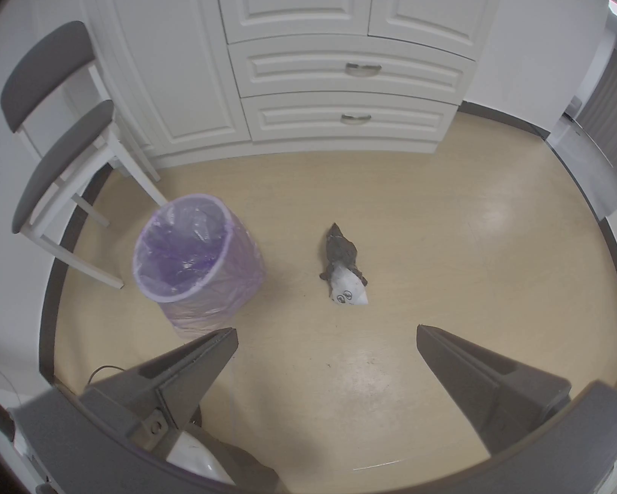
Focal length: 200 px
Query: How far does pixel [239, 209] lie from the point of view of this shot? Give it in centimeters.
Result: 65.5cm
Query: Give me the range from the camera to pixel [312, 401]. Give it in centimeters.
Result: 40.6cm
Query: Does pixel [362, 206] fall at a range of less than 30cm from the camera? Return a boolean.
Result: false
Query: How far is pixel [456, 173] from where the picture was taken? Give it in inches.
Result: 27.2in
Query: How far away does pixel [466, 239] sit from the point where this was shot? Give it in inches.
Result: 22.0in
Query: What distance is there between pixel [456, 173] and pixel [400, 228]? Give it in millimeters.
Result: 450mm
